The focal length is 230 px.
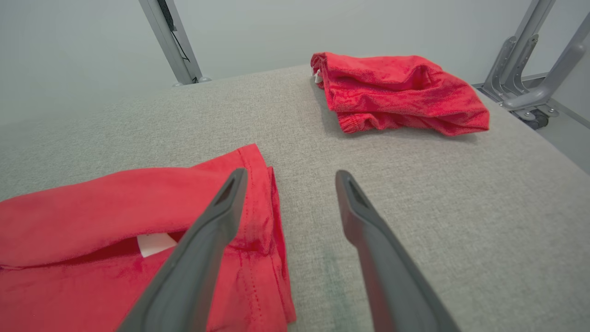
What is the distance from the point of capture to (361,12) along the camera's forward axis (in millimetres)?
590

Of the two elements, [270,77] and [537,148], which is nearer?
[537,148]

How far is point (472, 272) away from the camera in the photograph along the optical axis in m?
0.14

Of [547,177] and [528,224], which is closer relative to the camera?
[528,224]

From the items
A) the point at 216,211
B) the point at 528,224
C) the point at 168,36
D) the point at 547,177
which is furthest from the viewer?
the point at 168,36

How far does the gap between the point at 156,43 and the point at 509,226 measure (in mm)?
728

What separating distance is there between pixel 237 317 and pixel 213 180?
0.09m

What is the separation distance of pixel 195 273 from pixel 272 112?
223 mm

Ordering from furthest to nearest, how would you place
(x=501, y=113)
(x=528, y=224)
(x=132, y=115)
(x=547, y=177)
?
(x=132, y=115) > (x=501, y=113) > (x=547, y=177) > (x=528, y=224)

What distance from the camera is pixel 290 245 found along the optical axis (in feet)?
0.51

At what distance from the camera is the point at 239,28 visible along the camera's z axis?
1.884ft

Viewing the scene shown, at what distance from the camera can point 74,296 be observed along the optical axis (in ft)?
0.45

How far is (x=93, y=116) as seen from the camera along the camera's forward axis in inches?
12.42

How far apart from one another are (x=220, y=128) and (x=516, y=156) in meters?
0.29

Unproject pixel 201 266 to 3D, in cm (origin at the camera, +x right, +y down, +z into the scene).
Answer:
(-2.6, 3.0, 6.4)

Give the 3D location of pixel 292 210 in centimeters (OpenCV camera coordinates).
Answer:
(-0.1, 3.7, 17.3)

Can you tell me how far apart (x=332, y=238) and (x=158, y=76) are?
66.6 centimetres

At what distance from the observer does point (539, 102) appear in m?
0.66

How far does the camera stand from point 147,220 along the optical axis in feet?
0.48

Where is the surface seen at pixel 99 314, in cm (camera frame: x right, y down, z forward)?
(-11.8, 9.3, 13.0)

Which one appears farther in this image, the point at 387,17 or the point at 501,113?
the point at 387,17

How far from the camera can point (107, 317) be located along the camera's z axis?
12.8cm

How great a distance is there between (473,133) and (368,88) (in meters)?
0.12
